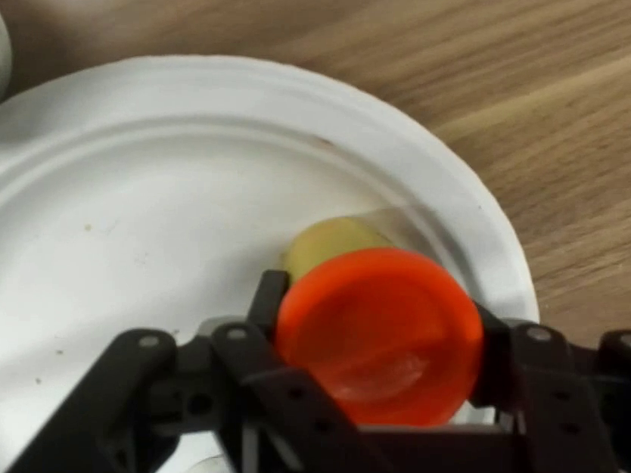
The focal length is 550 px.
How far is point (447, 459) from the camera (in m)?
0.089
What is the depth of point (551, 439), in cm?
8.5
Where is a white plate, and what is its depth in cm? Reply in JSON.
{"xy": [98, 222], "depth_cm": 17.1}
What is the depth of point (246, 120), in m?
0.152
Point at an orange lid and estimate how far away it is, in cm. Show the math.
Location: (380, 328)
Edge pixels: (313, 269), (463, 402)
Apparent span = √((463 − 313)² + (402 − 269)²) = 200 px
True span ≈ 5.0 cm
Depth = focal length × true span ÷ apparent span = 550 × 5.0 ÷ 200 = 13.8 cm
